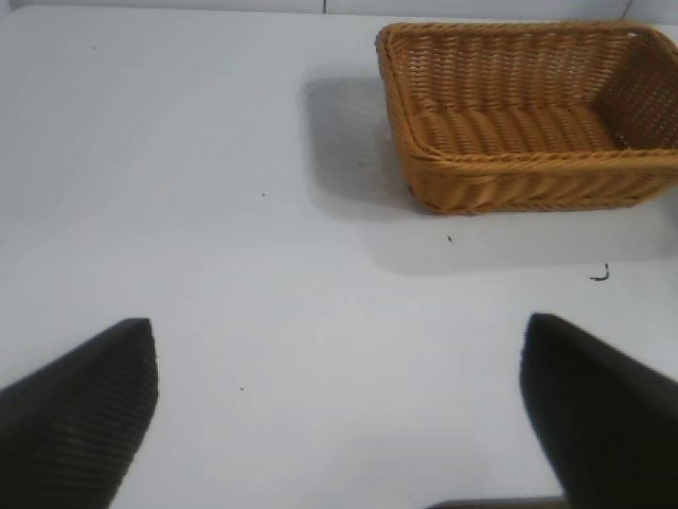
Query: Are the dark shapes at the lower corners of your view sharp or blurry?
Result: They look blurry, with soft edges.
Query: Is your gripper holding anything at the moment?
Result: No, nothing visible.
Query: Can you tell how far the point at (645, 90) is from the camera? Report lengths in centimetres. Number only.
Result: 47.9
Query: Is the point at (429, 86) out past 28 centimetres from the camera? Reply YES or NO.
Result: YES
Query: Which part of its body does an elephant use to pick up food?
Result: An elephant uses its trunk to pick up food.
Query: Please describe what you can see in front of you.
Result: I see a smooth, pale surface with an empty brown woven basket near the top right. There are a few small dark marks on the surface. Two dark, blurry shapes, probably my gripper's fingers, reach in from the lower corners.
Query: I want to know how far the point at (391, 107) is from the camera. Report lengths in centimetres. Number only.
Result: 40.6
Query: Are the camera and the basket @ (530, 118) more than 30 centimetres apart? Reply YES or NO.
Result: YES
